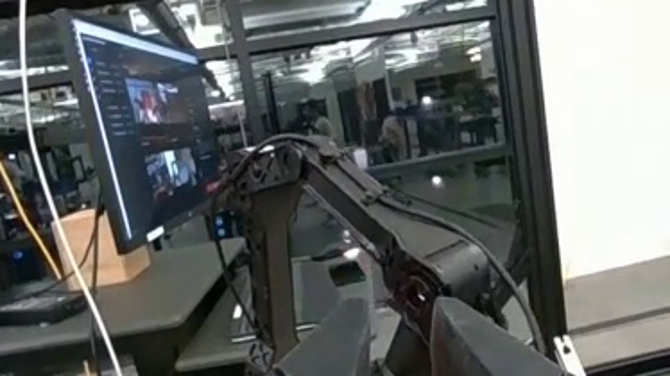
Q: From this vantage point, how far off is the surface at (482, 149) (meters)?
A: Along the camera's viewing axis, the surface at (482, 149) is 3.686 meters out.
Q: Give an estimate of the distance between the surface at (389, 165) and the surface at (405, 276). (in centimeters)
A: Taking depth into account, the surface at (389, 165) and the surface at (405, 276) are 323.1 centimeters apart.
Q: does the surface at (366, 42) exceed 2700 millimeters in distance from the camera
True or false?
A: True
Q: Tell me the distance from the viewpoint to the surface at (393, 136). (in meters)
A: The surface at (393, 136) lies at roughly 3.671 meters from the camera.
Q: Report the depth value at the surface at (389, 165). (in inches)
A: The range from the camera to the surface at (389, 165) is 145.7 inches.
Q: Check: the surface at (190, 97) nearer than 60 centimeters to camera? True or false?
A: False
